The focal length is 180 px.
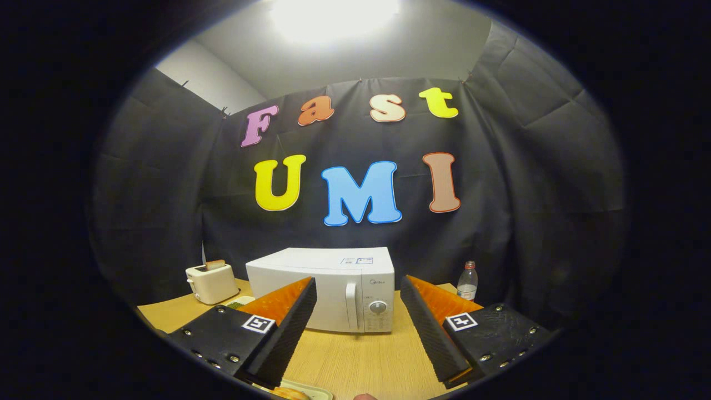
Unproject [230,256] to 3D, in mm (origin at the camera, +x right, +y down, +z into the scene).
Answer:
(-742, 325, 806)

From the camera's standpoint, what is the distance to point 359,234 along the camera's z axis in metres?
0.783

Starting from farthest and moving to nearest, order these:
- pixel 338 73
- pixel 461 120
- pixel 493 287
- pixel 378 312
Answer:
1. pixel 338 73
2. pixel 461 120
3. pixel 493 287
4. pixel 378 312

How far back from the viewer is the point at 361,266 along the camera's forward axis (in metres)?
0.412

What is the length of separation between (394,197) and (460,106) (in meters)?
0.717

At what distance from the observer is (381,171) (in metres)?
0.791

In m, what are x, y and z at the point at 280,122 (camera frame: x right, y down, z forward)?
(-0.485, -0.588, 0.912)

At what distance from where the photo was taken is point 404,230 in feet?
2.468

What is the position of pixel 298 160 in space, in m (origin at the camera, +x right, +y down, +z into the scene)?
(-0.316, -0.270, 0.858)

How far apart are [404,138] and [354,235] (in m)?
0.569

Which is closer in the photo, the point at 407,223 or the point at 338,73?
the point at 407,223

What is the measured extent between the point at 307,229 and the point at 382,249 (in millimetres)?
395

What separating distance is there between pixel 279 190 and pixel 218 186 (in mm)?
472

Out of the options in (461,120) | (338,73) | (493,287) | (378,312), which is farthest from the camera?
(338,73)

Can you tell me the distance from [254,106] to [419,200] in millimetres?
1331

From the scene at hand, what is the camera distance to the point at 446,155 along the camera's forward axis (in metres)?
0.742

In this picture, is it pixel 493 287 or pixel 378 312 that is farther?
pixel 493 287

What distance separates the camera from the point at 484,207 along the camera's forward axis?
2.192 ft

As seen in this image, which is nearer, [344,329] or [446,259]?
[344,329]

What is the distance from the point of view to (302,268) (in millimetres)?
401

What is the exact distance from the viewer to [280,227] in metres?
0.826

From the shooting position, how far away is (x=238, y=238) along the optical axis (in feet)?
2.702

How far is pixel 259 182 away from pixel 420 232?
85.5 centimetres
